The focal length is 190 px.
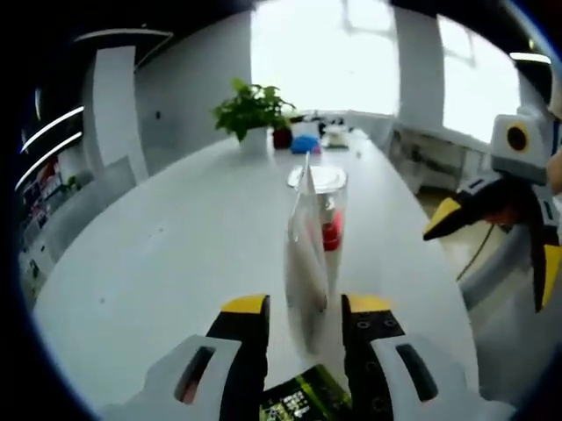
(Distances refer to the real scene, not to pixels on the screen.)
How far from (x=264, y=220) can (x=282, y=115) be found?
642 mm

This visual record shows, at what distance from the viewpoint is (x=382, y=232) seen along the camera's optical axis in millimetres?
330

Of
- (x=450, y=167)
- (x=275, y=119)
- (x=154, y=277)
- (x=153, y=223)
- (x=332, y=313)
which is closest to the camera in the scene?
(x=332, y=313)

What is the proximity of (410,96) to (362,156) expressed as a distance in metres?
1.638

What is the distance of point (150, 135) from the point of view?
2.085m

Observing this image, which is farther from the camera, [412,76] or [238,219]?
[412,76]

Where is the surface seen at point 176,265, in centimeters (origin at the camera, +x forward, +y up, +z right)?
(27.3, -8.8, -21.9)

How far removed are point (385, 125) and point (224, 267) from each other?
221.7 centimetres

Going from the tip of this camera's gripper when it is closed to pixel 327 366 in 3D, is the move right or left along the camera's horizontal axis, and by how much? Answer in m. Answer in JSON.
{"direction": "right", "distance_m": 0.032}

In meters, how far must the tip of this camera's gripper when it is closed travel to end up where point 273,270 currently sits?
0.153

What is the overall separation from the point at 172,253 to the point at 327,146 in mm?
798

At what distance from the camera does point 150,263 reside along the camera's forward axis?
0.271 m

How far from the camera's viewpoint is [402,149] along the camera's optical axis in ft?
5.403

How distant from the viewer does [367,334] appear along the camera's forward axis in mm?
65

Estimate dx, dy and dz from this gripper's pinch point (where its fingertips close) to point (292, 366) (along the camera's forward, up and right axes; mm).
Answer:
(27, -110, -4)

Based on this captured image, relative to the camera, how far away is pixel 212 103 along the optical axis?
1908 mm

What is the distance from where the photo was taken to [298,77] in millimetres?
1706

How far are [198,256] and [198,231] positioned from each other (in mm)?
78

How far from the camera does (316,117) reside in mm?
1340

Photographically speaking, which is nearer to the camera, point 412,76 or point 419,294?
point 419,294

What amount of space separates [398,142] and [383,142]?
1.062 feet

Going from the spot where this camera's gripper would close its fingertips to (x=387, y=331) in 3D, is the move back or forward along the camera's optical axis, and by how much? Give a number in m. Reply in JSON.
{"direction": "back", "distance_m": 0.060}

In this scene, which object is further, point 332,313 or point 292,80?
point 292,80

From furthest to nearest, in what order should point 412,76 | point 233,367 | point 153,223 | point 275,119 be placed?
point 412,76
point 275,119
point 153,223
point 233,367

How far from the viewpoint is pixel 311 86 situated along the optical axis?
1.754 meters

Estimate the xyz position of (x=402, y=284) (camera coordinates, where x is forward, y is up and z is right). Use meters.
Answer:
(0.229, -0.100, 0.151)

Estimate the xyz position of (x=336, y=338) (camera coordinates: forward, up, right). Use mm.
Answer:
(178, -140, 43)
